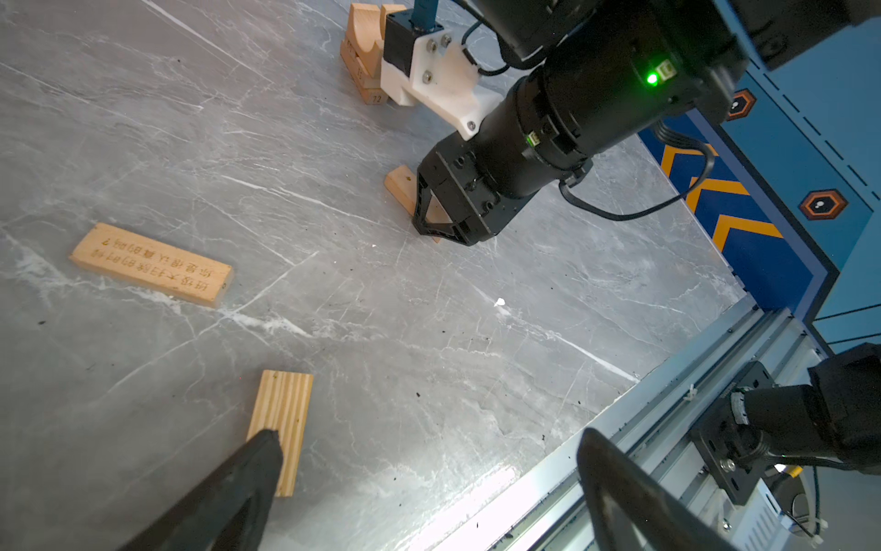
the wood block at (117,253) aperture needed: 27 millimetres
the wood block at (117,253) depth: 182 millimetres
